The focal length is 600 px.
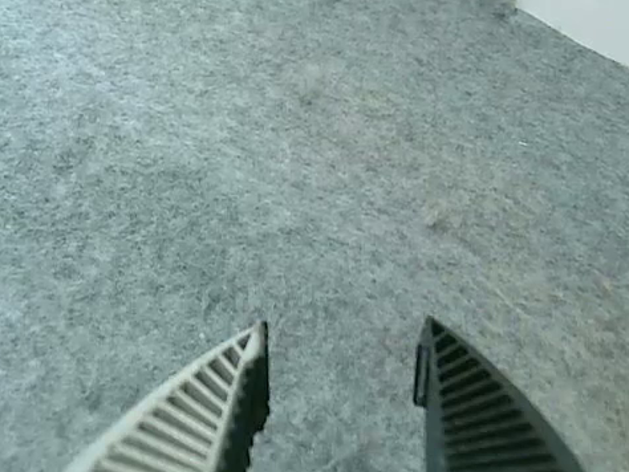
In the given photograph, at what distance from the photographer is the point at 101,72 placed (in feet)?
0.897

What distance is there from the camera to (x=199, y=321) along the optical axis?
0.685ft

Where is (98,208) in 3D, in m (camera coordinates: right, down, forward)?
(-0.081, -0.010, 0.230)

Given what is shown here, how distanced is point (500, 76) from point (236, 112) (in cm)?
15.1

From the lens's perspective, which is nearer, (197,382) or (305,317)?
(197,382)

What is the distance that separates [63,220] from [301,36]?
0.529ft

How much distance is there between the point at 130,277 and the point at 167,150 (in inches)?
2.50

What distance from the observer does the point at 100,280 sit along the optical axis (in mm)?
212

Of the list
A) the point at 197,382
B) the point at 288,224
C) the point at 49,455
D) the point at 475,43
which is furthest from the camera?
the point at 475,43

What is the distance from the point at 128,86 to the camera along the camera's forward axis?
271 mm

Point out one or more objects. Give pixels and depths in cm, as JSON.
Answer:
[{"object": "grey carpet", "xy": [181, 122], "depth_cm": 26.4}]

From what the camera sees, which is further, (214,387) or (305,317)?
(305,317)

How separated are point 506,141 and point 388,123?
0.062 metres

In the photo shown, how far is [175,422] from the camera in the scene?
0.329 ft

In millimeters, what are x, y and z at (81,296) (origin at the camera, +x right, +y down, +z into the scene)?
(-79, 21, 207)

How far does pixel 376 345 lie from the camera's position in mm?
216

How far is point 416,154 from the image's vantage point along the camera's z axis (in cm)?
27.9

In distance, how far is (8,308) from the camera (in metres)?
0.201
